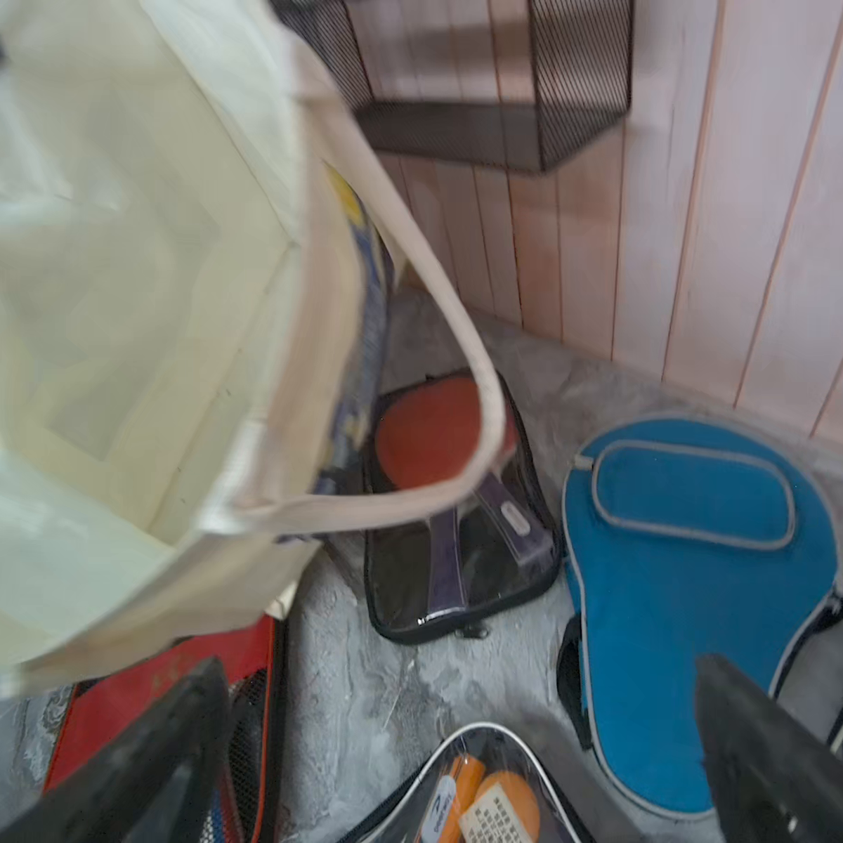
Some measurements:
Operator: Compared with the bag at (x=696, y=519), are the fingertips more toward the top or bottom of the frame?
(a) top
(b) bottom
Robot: b
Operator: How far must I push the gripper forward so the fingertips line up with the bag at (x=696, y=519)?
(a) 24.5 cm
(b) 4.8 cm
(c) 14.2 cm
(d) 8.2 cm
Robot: a
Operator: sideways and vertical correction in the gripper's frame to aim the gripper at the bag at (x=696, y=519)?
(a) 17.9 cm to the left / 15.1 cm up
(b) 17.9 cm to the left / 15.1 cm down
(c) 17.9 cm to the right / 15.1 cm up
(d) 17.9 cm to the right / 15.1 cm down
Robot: d
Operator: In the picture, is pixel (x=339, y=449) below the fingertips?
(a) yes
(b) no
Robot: b
